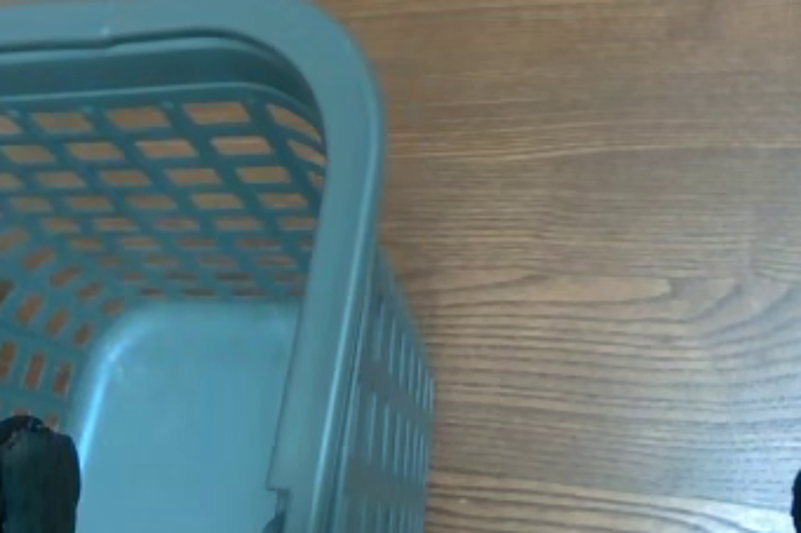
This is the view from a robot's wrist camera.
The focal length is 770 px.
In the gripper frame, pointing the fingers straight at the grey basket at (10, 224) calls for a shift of 0.219 metres left and 0.117 metres down.
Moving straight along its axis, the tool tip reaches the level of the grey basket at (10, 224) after 0.281 metres.
